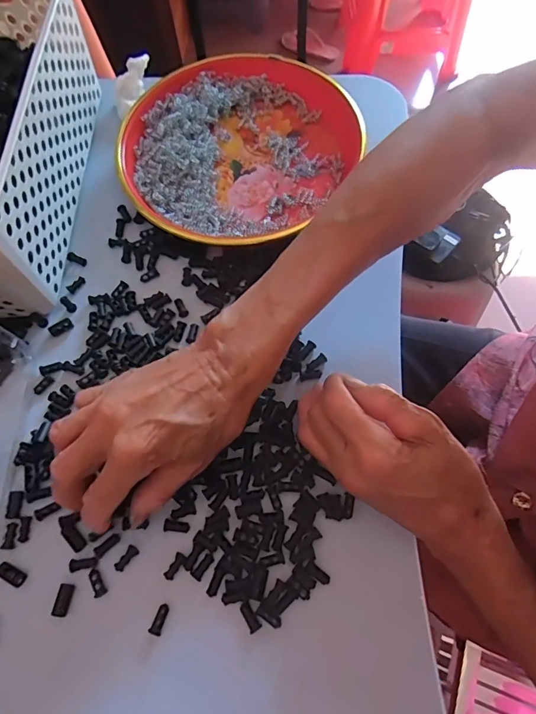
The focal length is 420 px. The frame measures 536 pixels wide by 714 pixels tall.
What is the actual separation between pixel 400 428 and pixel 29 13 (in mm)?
490

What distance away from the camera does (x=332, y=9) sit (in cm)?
177.8

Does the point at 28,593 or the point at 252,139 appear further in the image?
the point at 252,139

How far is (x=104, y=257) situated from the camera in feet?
1.217

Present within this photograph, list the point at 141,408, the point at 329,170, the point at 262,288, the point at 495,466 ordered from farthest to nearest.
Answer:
the point at 329,170 > the point at 495,466 > the point at 262,288 > the point at 141,408

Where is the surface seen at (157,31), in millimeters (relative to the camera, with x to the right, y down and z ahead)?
(-383, -1123, 1459)

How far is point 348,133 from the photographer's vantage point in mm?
396

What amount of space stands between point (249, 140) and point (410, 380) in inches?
11.99

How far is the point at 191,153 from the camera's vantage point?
15.39 inches

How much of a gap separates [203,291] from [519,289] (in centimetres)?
107.9

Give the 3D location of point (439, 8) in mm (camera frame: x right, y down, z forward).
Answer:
(689, -1397, 1695)

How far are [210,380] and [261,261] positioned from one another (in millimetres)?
146

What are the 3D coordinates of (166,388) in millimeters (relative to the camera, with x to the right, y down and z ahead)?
(-58, 18, 242)

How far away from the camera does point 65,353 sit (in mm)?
337

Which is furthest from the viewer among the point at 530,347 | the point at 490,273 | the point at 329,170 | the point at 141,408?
the point at 490,273

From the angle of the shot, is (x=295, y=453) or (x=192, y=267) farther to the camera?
(x=192, y=267)

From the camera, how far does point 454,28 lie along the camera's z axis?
138.2 centimetres

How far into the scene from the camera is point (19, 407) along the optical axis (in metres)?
0.318

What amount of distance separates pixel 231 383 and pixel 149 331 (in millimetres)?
125

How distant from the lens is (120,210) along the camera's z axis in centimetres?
38.8

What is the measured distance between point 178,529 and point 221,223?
251 millimetres

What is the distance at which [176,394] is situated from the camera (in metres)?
0.240

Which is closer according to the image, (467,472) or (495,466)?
(467,472)
